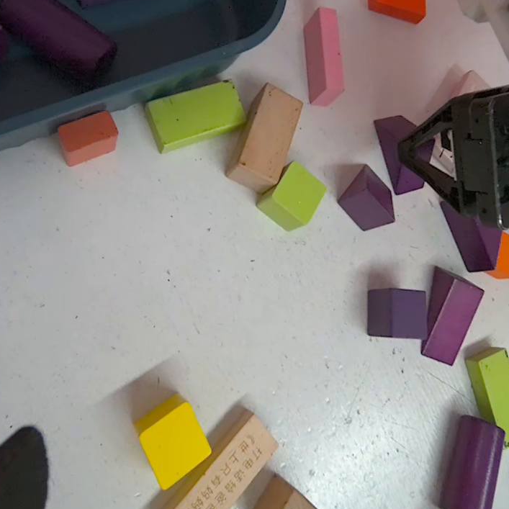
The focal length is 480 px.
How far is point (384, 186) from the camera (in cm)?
35.3
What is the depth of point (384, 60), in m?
0.394
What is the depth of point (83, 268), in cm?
27.8
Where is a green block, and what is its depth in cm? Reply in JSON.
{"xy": [199, 113], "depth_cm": 30.9}
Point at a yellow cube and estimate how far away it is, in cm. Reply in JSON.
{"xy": [170, 431], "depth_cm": 24.9}
